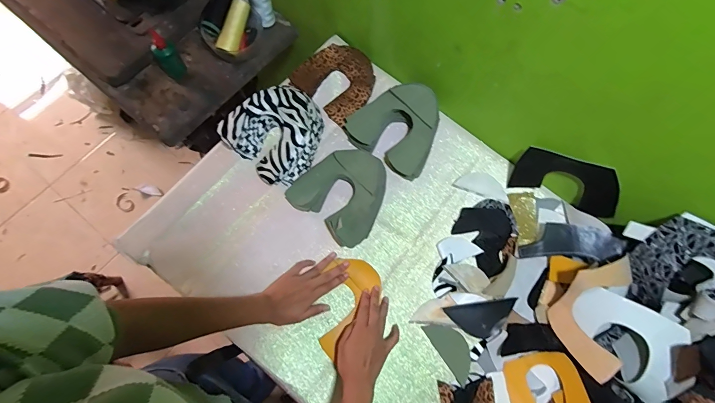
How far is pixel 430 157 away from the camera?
0.739 meters

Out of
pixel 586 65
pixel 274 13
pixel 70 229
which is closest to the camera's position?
pixel 586 65

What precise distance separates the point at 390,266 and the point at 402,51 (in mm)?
418

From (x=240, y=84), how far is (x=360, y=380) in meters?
0.635

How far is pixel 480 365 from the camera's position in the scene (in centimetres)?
63.3

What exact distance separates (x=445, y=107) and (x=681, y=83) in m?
0.389

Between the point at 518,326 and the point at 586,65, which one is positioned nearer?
the point at 586,65

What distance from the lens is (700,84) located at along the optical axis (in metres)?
0.420

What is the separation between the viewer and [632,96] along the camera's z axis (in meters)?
0.481

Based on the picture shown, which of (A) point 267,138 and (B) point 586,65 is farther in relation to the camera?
(A) point 267,138

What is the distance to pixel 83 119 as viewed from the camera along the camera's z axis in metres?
1.463

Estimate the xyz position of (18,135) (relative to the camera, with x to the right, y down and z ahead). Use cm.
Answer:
(-132.4, -25.6, 142.4)

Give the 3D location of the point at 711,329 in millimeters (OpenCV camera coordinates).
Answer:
(528, 190, 543)

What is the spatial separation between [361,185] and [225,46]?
0.396m

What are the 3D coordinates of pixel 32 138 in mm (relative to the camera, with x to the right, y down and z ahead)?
(-1262, -246, 1416)

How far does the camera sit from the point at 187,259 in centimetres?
65.3

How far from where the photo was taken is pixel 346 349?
0.570 metres

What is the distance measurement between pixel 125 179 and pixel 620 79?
1.580m

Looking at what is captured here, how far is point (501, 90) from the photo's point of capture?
0.632 metres

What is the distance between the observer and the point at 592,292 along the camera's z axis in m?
0.585

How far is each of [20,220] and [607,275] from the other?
1786 mm

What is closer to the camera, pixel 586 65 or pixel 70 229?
pixel 586 65

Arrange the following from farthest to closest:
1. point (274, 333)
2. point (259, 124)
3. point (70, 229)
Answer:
1. point (70, 229)
2. point (259, 124)
3. point (274, 333)
